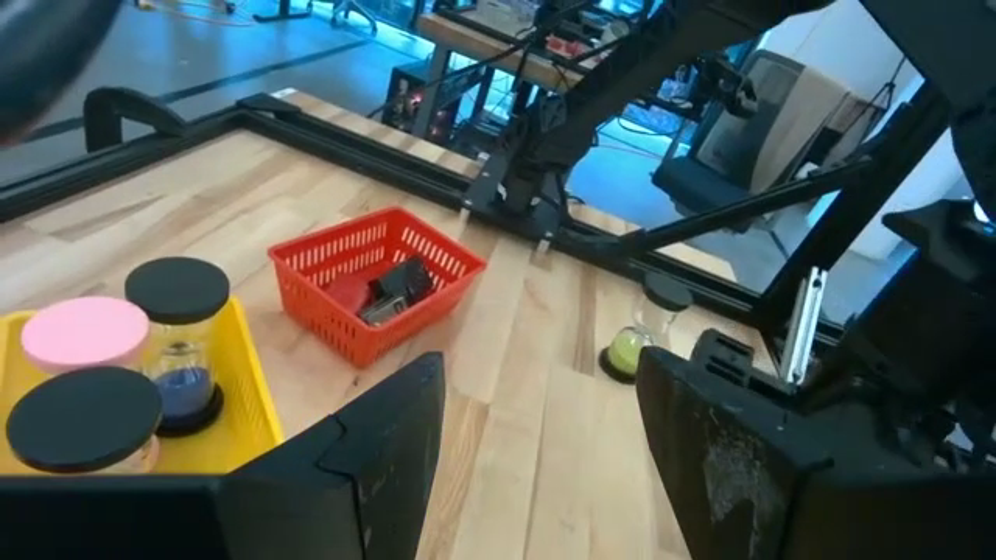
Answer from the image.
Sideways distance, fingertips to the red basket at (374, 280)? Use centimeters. 12.0cm to the left to line up with the red basket at (374, 280).
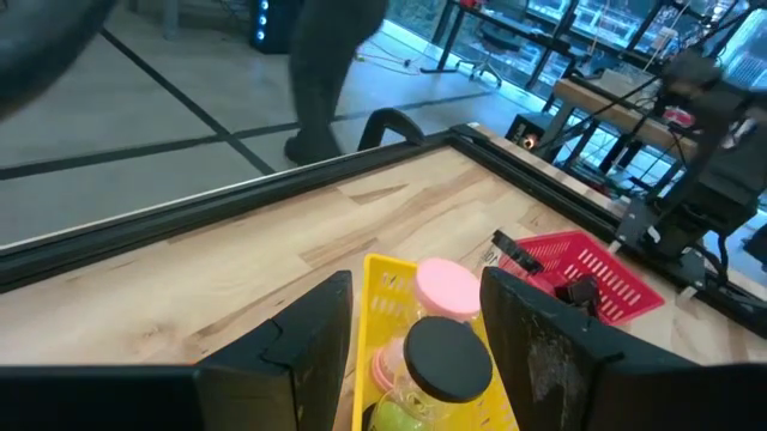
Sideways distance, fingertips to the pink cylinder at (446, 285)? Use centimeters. 2.6cm to the right to line up with the pink cylinder at (446, 285).
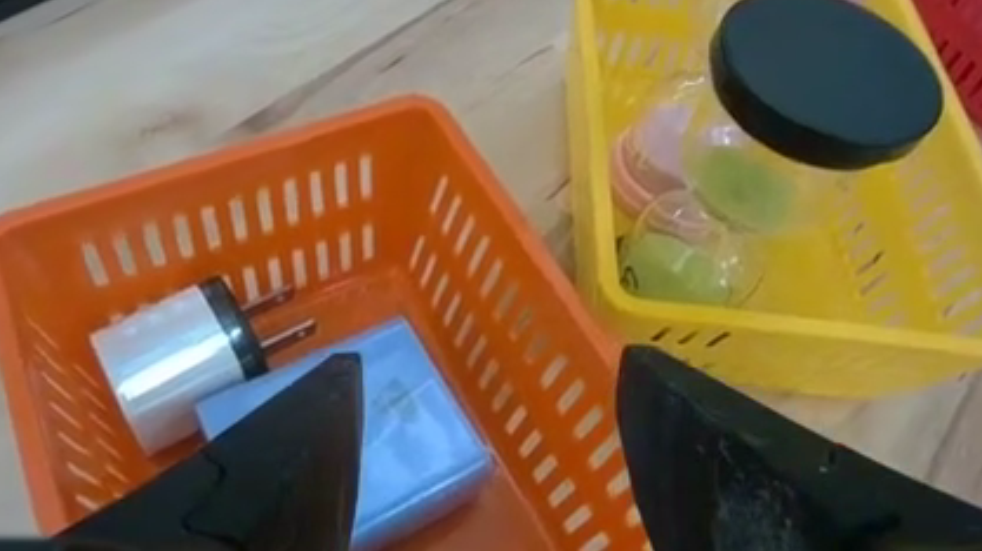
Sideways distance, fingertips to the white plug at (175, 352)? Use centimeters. 6.9cm to the left to line up with the white plug at (175, 352).
